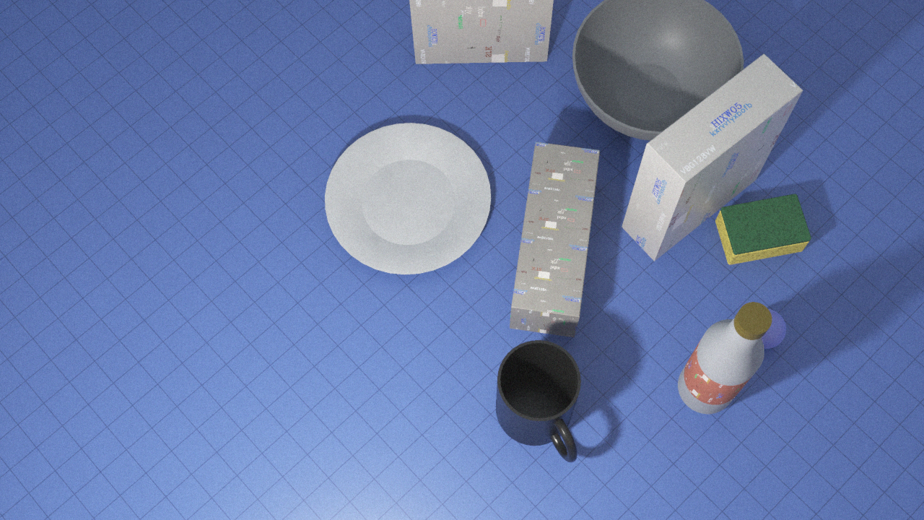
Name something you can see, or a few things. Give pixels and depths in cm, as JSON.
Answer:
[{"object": "plate", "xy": [408, 198], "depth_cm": 129.2}, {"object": "box", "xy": [554, 240], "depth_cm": 119.8}]

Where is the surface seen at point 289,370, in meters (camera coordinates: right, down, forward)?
(-0.186, 0.120, 1.224)

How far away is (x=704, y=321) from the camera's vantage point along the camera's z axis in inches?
48.73

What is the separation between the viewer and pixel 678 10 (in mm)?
1322

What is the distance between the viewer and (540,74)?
135.3cm

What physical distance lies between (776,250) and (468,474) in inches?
16.40

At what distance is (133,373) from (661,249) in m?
0.59

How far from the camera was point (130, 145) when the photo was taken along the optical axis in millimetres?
1326

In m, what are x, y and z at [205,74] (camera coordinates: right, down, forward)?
(-0.308, -0.222, 1.360)

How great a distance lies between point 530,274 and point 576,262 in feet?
0.17

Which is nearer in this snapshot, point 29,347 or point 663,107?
point 29,347

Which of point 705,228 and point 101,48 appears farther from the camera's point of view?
point 101,48

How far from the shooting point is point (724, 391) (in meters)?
1.11

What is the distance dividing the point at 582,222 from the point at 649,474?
0.27 meters

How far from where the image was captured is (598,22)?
131.4 cm

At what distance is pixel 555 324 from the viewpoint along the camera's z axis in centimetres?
120.1

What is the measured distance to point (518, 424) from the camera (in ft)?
3.67
